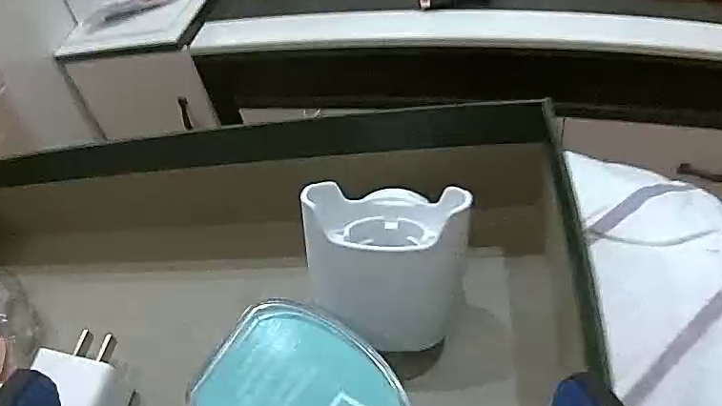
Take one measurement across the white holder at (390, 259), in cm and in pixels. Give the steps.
True size ≈ 5.1 cm
Edge pixels: (307, 265), (464, 271)
Apparent size = √((464 - 307)² + (271 - 265)²) = 157 px
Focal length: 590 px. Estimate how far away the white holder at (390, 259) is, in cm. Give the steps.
Depth = focal length · true size / apparent size = 590 · 5.1 / 157 = 19.2 cm
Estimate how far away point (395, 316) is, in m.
0.188
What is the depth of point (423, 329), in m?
0.192
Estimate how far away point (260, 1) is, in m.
1.049
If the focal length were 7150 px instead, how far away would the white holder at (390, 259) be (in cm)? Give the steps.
Depth = focal length · true size / apparent size = 7150 · 5.1 / 157 = 232.3 cm
